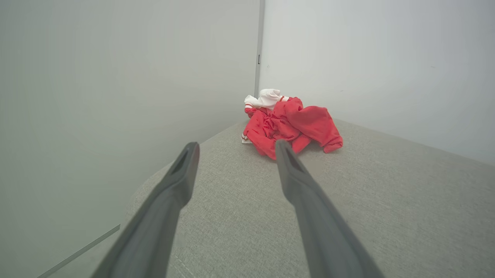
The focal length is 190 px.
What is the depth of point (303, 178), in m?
0.076
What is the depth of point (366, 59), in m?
0.587
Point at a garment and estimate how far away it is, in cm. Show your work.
Position in the image: (290, 123)
Edges: (248, 121), (338, 130)
Size in the image = sqrt((338 - 248)**2 + (130 - 121)**2) = 90 px
Actual size ~ 17.0 cm
Distance from the camera = focal length * actual size / size in the image = 190 * 17.0 / 90 = 35.9 cm
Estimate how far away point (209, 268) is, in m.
0.202
